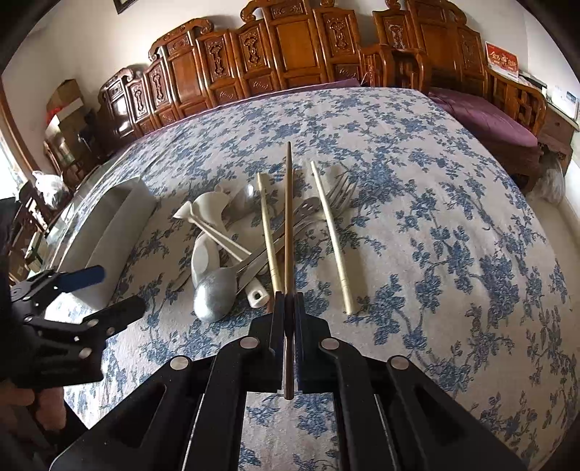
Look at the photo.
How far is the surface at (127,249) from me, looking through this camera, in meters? 0.247
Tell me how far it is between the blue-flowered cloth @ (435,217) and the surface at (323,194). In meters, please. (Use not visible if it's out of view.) 0.120
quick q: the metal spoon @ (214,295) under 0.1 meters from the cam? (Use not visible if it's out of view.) Nope
